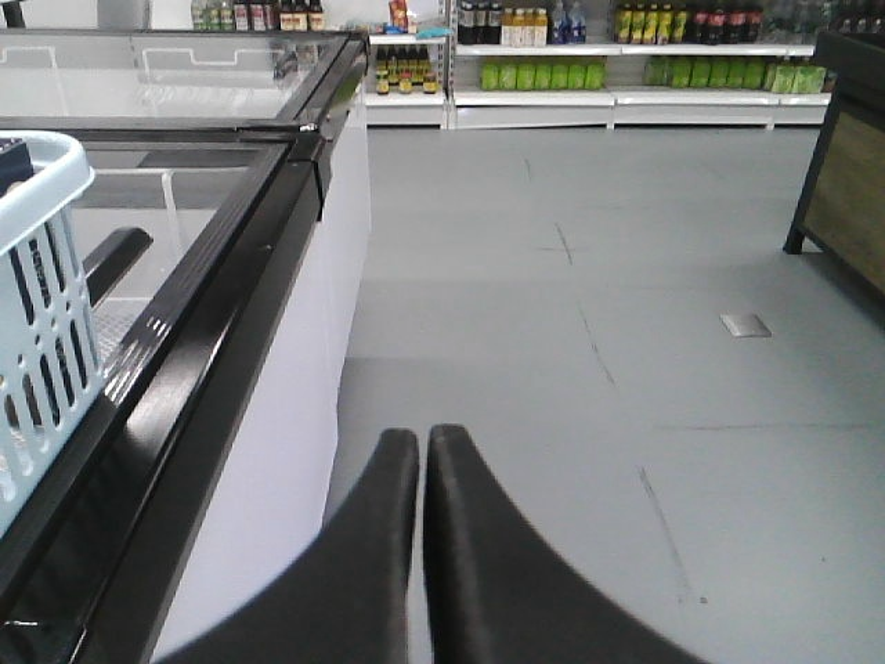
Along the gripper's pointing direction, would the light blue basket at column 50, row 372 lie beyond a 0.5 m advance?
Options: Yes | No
No

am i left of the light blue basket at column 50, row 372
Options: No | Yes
No

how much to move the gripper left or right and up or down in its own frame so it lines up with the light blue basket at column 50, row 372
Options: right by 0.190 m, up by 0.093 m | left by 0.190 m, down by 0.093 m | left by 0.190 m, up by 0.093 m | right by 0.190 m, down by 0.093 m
left by 0.190 m, down by 0.093 m

